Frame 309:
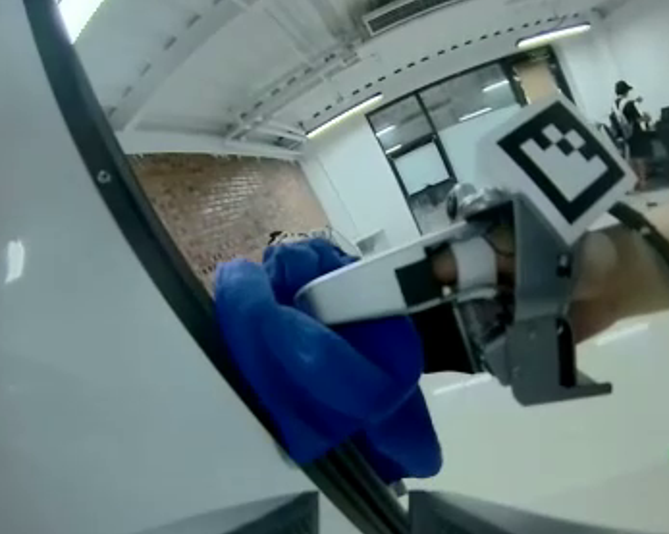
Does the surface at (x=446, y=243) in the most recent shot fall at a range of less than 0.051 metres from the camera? no
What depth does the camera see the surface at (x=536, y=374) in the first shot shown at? 0.12 metres
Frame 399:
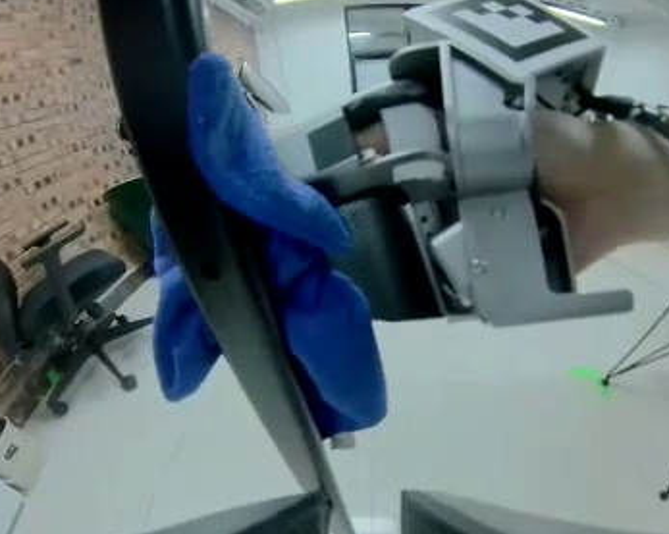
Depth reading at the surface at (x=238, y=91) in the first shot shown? 2.85 metres
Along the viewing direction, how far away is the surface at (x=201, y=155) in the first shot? 2.84 metres
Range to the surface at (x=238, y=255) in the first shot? 2.72 metres
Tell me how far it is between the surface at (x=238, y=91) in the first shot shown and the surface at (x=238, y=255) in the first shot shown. 1.68 metres
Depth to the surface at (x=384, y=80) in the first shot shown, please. 3.89 metres
